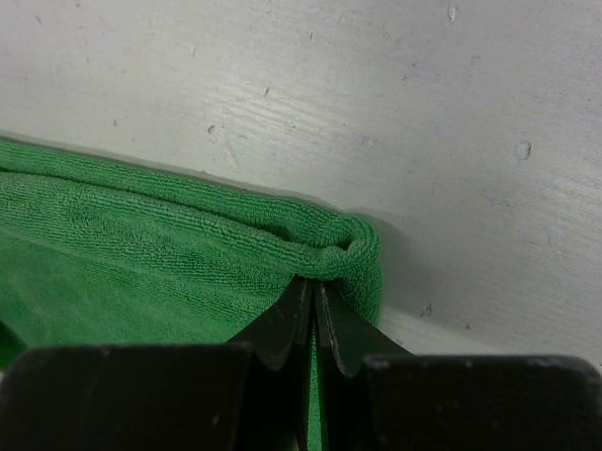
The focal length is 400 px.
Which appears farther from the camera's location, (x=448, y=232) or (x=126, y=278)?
(x=126, y=278)

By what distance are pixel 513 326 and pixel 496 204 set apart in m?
0.046

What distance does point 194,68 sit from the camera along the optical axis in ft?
0.440

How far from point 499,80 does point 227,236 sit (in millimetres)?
98

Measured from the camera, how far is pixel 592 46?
9.2cm

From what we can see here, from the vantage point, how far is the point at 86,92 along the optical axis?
156mm

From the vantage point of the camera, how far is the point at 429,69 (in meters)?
0.107

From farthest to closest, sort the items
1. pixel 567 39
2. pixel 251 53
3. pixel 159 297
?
pixel 159 297
pixel 251 53
pixel 567 39

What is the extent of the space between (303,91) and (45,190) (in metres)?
0.117

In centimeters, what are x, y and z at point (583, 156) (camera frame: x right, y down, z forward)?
(7.5, -1.9, 10.3)

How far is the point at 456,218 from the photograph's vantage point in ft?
0.406

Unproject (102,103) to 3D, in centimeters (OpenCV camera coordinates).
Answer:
(-7.6, -4.7, 15.6)

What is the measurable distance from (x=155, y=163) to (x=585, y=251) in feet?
0.500

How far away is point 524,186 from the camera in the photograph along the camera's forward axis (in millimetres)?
112

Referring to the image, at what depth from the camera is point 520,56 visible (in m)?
0.098

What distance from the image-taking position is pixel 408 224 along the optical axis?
5.15 inches

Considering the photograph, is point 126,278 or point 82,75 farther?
point 126,278

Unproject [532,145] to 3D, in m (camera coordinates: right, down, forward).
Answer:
(0.063, -0.022, 0.106)

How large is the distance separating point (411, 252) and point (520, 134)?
0.050 m

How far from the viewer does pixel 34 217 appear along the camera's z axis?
171mm

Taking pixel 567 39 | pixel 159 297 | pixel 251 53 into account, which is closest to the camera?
pixel 567 39

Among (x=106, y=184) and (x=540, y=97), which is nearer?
(x=540, y=97)

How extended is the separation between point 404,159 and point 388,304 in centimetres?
5.7
